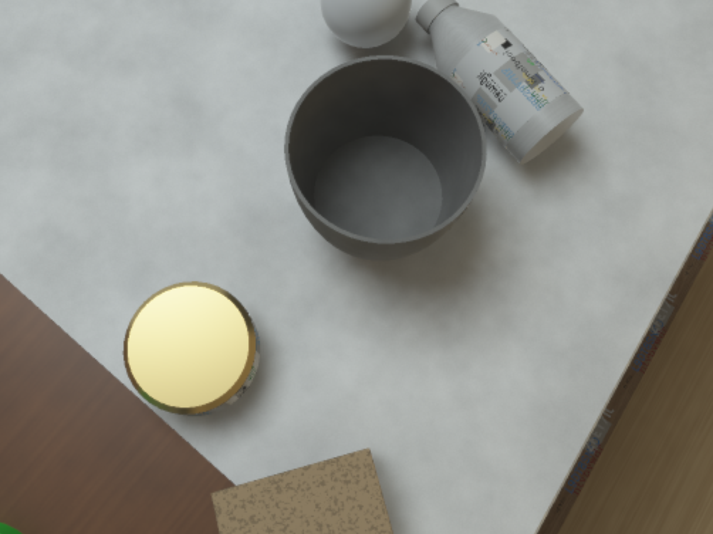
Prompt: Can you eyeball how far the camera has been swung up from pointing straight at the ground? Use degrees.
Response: 14°.

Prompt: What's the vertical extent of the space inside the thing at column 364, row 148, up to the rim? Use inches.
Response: 3.5 in.

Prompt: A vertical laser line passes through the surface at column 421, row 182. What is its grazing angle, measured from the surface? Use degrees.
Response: 90°.

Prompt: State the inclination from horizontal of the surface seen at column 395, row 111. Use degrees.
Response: 79°.

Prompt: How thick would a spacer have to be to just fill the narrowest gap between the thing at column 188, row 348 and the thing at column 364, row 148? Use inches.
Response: 2.7 in.

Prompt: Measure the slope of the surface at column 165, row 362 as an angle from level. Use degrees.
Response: 0°.

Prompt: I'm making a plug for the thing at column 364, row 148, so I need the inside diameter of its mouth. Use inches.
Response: 4.5 in.

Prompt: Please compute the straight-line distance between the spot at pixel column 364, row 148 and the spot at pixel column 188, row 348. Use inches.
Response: 7.5 in.

